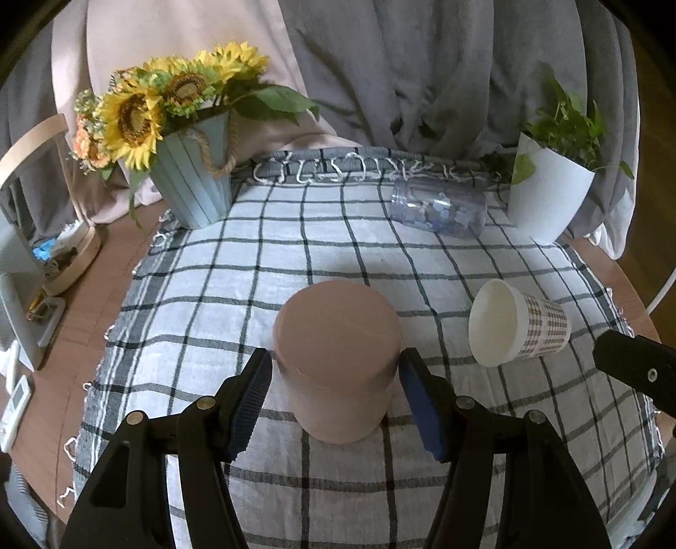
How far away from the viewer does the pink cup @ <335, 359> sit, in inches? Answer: It's about 3.7 in away.
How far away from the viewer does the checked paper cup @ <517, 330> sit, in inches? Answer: It's about 6.0 in away.
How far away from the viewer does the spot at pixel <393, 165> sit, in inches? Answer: It's about 16.4 in away.
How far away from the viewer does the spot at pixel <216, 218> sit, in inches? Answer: It's about 14.1 in away.
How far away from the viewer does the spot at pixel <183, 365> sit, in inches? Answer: It's about 7.9 in away.
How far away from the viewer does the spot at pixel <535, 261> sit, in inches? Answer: It's about 11.4 in away.
